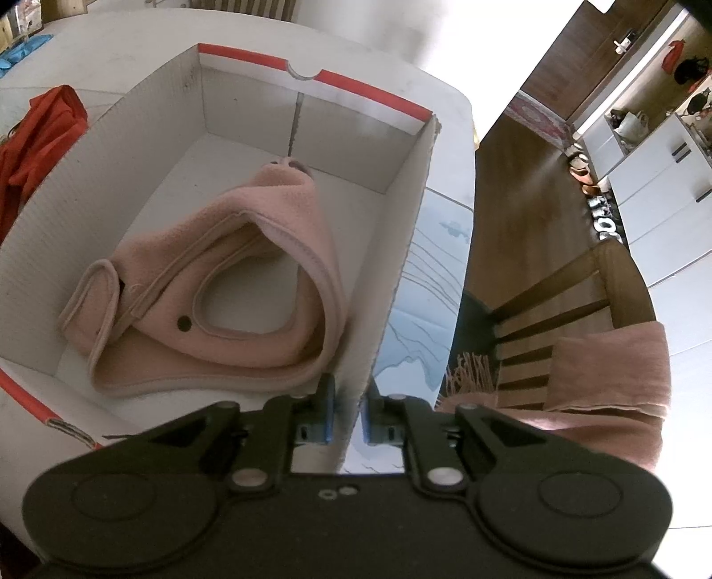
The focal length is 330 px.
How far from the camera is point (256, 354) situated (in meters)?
0.199

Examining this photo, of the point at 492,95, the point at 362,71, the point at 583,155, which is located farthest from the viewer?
the point at 583,155

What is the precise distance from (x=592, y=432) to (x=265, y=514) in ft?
1.494

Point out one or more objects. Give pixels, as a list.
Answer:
- box wall (392, 249)

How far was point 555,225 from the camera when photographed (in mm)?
1553

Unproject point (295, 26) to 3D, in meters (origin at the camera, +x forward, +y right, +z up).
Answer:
(0.412, -0.097, 0.480)

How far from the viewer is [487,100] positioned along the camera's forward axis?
3.342 ft

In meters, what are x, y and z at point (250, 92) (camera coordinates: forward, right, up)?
(0.231, -0.086, 0.181)

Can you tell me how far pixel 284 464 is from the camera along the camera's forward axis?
0.209ft

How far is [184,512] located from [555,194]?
2.196m

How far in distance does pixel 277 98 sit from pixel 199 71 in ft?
0.270

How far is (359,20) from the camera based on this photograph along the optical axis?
2.796 feet

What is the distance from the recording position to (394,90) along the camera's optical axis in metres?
0.387

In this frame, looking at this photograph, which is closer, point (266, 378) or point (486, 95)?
point (266, 378)

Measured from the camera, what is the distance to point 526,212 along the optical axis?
1500 mm

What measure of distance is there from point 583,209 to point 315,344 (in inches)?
90.00

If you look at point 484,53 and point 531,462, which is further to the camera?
point 484,53

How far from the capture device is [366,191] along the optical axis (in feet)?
0.973
